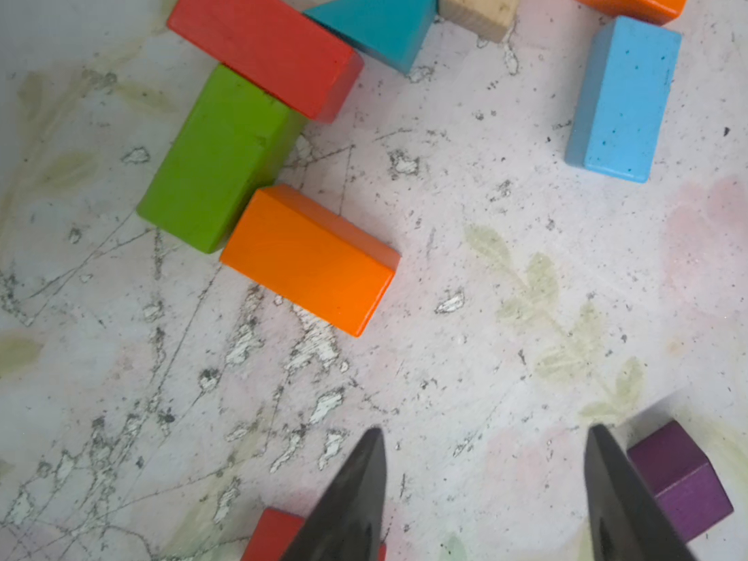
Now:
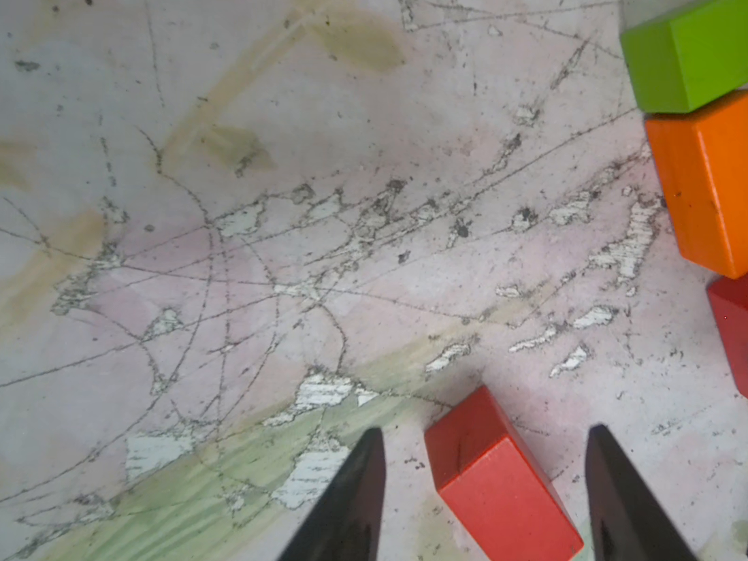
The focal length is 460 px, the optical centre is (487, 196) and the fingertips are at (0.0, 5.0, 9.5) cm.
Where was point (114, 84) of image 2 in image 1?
out of view
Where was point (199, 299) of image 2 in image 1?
out of view
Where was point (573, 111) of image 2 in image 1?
[187, 280]
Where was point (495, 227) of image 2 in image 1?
[190, 399]
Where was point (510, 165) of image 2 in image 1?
[168, 351]
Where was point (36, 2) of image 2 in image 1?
out of view
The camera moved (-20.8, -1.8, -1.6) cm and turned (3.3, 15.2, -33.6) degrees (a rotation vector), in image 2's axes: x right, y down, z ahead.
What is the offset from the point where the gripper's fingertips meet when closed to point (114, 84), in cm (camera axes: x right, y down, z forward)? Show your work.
In image 1: out of view, so can't triangulate
Depth by eye ≈ 13.1 cm
Right of the camera ≈ -10.6 cm
Down from the camera ≈ -3.0 cm
From the fingertips = (right, down, depth) - fingertips = (-10.6, -3.0, 13.1) - (0.0, 5.0, 9.5) = (-10.6, -8.0, 3.6) cm
If I closed now, would that point be between the fingertips? no
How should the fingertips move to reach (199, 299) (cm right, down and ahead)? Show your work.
In image 1: out of view, so can't triangulate
Depth by eye ≈ 14.6 cm
Right of the camera ≈ -9.2 cm
Down from the camera ≈ 3.0 cm
From the fingertips = (right, down, depth) - fingertips = (-9.2, 3.0, 14.6) - (0.0, 5.0, 9.5) = (-9.2, -2.0, 5.1) cm
If I closed now, would that point be between the fingertips? no
